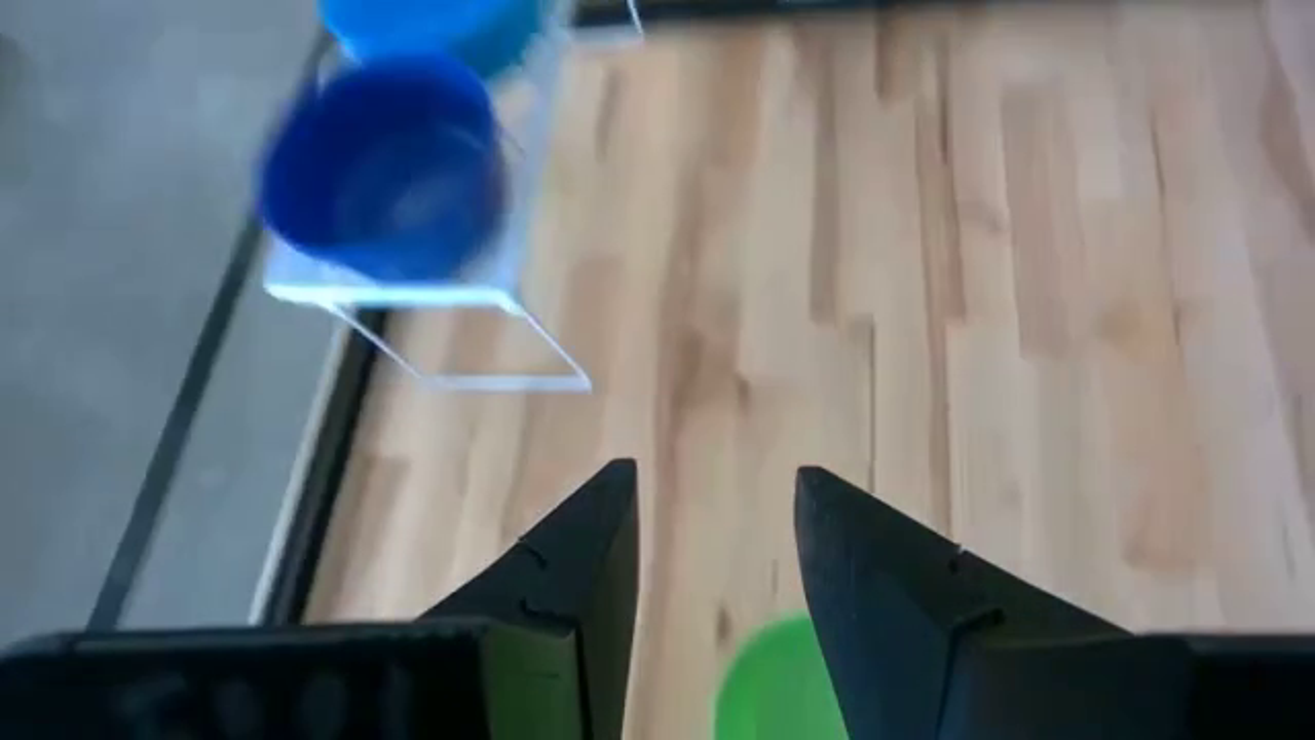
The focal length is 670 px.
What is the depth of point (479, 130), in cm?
33.7
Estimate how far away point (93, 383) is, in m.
1.675
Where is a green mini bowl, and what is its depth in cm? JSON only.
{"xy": [777, 695], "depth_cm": 35.9}
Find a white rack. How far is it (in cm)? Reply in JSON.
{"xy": [309, 280], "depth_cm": 33.8}
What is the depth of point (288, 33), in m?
2.053
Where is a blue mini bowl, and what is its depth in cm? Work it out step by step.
Position in the image: (381, 177)
Opposite edges: (264, 168), (502, 168)
Span in the image = 502 - 264 = 238 px
True span ≈ 11.5 cm
Depth = focal length × true span / span in the image = 670 × 11.5 / 238 = 32.4 cm
